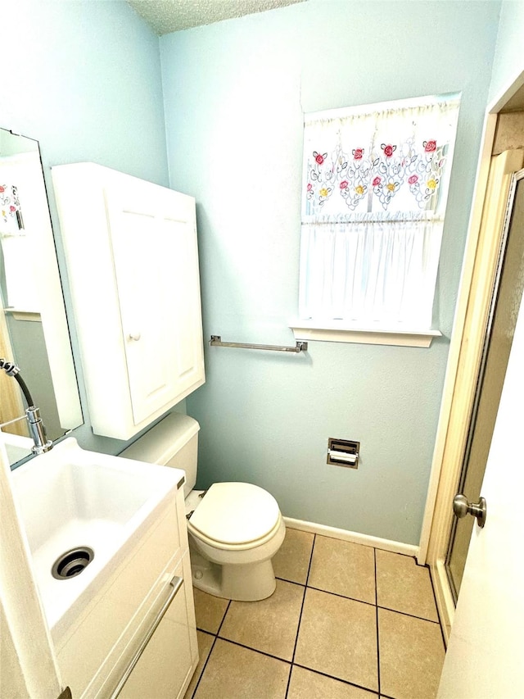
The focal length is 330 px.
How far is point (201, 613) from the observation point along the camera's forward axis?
1489mm

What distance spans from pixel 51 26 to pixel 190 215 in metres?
0.69

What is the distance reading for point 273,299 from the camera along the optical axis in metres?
1.61

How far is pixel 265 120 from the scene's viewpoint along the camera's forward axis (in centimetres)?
142

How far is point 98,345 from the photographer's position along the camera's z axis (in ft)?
3.83

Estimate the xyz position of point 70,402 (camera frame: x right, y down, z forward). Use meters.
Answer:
(-0.71, 0.20, 1.21)

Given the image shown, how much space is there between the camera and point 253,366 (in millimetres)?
1734

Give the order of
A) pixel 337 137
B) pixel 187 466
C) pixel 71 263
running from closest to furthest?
pixel 71 263 → pixel 337 137 → pixel 187 466

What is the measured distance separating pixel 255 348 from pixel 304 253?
517mm

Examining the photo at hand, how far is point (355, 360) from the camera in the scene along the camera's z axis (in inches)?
61.6

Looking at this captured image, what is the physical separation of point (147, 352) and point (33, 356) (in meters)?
0.37

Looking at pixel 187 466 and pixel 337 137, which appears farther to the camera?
pixel 187 466

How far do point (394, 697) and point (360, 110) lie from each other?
222cm

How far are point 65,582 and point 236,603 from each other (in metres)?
0.93

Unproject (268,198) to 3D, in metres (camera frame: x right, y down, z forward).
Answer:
(0.03, -0.69, 1.50)

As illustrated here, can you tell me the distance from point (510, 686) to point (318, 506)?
1.35m

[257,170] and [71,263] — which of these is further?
[257,170]

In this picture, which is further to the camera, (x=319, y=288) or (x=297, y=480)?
(x=297, y=480)

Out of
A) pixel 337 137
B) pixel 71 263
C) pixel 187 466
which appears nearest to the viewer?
pixel 71 263

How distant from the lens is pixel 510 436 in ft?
2.17

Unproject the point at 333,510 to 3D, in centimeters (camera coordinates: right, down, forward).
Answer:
(40, 89, 183)

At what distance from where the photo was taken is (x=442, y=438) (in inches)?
58.4

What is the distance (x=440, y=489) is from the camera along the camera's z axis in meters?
1.56
